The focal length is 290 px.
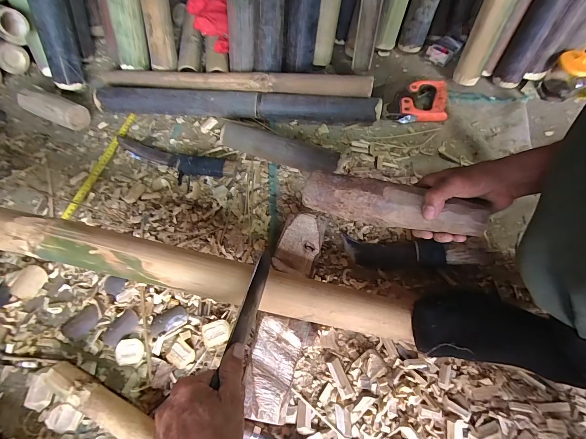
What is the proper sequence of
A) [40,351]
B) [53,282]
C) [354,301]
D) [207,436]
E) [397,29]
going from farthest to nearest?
1. [397,29]
2. [53,282]
3. [40,351]
4. [354,301]
5. [207,436]

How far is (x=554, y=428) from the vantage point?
0.412 m

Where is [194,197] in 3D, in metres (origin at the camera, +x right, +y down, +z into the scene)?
(-0.204, -0.046, 0.599)

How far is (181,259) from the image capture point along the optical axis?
0.417m

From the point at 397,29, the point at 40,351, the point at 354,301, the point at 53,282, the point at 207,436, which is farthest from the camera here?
the point at 397,29

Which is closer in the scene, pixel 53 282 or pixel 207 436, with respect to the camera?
pixel 207 436

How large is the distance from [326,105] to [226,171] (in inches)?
10.41

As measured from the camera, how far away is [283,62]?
0.854 metres

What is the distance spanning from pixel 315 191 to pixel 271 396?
296mm

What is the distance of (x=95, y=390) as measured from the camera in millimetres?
417

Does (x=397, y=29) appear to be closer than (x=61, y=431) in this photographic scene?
No

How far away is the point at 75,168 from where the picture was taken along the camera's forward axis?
0.637 metres

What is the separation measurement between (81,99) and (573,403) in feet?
3.776

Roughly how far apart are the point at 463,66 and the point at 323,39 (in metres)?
0.338

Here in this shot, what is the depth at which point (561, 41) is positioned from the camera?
0.656 meters

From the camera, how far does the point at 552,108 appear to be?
0.689 meters

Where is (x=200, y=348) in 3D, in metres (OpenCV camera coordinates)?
(-0.151, 0.209, 0.469)

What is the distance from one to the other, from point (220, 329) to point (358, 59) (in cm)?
67.9

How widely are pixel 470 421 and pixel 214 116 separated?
0.741m

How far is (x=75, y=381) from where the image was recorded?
0.418 meters

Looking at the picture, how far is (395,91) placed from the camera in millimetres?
719

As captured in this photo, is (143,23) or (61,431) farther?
(143,23)

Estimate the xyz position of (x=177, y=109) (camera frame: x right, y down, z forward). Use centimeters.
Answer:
(-26.4, -25.2, 66.4)
